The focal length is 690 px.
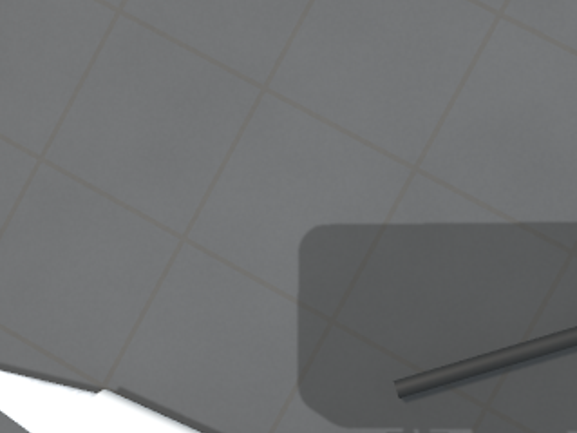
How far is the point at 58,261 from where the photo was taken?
13.4cm

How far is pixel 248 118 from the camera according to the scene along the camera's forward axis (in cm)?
13.0

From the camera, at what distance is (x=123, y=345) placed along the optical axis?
0.131 m

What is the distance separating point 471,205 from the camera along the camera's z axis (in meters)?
0.124

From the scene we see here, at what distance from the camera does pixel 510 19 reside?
0.410 ft

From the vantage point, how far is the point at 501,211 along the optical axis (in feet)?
0.404

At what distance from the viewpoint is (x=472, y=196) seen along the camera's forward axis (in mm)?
124
